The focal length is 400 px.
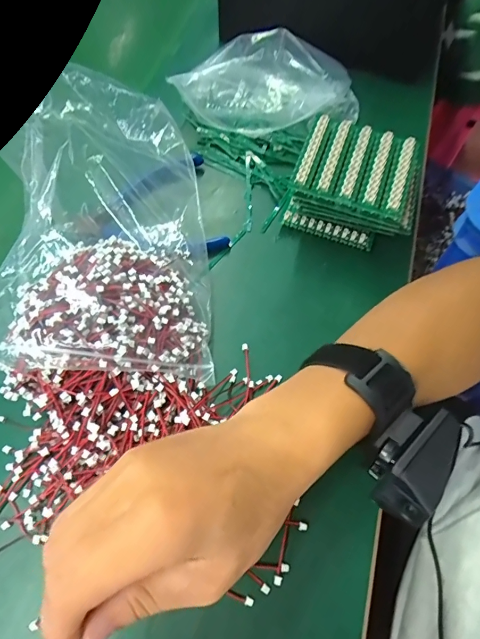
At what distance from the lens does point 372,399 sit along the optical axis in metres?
0.212

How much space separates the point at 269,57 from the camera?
1.277 feet

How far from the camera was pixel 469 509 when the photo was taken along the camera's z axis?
14.64 inches

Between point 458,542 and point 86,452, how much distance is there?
33.1 centimetres

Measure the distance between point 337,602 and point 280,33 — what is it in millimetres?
464

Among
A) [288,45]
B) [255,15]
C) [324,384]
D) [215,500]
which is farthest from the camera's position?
[255,15]

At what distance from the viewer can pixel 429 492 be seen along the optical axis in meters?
0.203

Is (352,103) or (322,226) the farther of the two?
(352,103)

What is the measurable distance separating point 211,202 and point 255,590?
316 millimetres

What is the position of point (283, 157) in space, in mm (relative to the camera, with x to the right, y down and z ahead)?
(43, -161, 397)

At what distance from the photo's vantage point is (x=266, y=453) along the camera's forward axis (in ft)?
0.626

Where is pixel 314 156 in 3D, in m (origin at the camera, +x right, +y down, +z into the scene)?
(0.059, -0.130, 0.318)

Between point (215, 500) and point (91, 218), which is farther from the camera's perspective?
point (91, 218)

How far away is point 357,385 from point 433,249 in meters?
0.664

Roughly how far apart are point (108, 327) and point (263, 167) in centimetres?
22.1

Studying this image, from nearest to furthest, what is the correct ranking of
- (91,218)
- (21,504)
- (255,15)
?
(21,504) < (91,218) < (255,15)

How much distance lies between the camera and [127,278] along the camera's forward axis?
0.285 metres

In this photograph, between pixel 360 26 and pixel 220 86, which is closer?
pixel 220 86

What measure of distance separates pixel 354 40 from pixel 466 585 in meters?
0.678

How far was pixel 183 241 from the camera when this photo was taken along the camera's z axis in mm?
340

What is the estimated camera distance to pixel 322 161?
1.053ft

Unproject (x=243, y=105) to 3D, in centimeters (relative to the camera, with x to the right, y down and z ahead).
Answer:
(0.4, -22.3, 41.8)

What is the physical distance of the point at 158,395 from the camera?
0.274 meters
